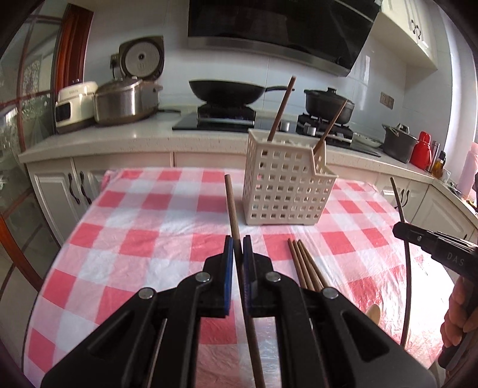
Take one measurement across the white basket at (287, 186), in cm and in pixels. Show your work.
Actual size ≈ 16.4 cm
Opposite edges: (286, 224), (295, 134)
Size in the image = √((295 - 286)² + (224 - 134)²) = 90 px
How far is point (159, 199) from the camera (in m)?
0.357
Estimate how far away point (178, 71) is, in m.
0.795
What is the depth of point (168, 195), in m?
0.369
